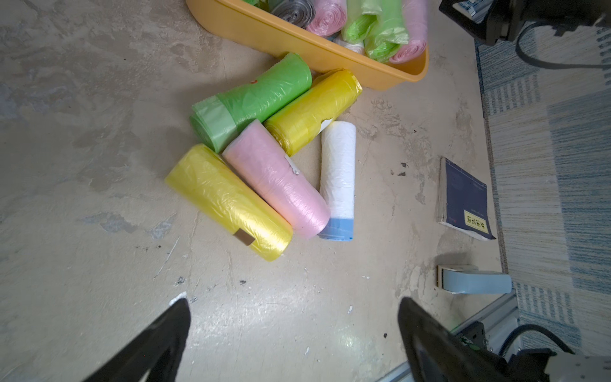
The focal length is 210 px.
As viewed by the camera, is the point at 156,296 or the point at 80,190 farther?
the point at 156,296

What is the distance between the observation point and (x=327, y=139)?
0.284 meters

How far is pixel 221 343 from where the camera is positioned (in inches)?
8.81

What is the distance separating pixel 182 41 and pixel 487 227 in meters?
0.658

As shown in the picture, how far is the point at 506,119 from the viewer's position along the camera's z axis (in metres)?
0.573

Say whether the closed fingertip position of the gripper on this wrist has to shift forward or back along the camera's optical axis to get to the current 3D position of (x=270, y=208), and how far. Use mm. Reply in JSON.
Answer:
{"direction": "forward", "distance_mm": 128}

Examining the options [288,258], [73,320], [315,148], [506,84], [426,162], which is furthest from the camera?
[506,84]

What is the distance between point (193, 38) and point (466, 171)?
58.7 cm

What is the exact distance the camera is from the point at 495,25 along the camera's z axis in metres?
0.256

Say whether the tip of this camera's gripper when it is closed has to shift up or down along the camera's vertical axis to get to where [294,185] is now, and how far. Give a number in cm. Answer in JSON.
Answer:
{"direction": "up", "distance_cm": 5.0}

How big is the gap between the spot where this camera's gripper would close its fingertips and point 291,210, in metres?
0.137

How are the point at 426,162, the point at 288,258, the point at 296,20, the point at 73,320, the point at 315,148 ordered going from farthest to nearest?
the point at 426,162, the point at 315,148, the point at 288,258, the point at 296,20, the point at 73,320

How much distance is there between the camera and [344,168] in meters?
0.272

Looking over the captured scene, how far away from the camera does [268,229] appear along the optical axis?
0.212m

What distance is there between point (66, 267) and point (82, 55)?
169 millimetres

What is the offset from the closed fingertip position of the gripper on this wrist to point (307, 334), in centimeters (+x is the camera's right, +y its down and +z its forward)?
(1.6, 12.7, 17.6)

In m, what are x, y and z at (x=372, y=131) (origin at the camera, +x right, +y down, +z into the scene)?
(0.127, -0.084, 0.354)

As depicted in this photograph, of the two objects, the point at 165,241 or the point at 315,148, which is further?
the point at 315,148

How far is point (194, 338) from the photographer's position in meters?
0.212

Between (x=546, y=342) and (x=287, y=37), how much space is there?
84.5cm

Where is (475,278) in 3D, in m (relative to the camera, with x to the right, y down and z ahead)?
(0.320, 0.154, 0.377)

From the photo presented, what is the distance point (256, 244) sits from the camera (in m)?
0.214

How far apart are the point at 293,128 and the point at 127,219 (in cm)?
17.9

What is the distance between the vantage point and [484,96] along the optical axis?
0.611 m

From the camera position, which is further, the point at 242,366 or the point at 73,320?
the point at 242,366

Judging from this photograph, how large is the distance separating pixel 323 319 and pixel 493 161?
2.126 feet

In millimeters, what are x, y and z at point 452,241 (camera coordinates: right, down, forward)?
(327, 109, 443)
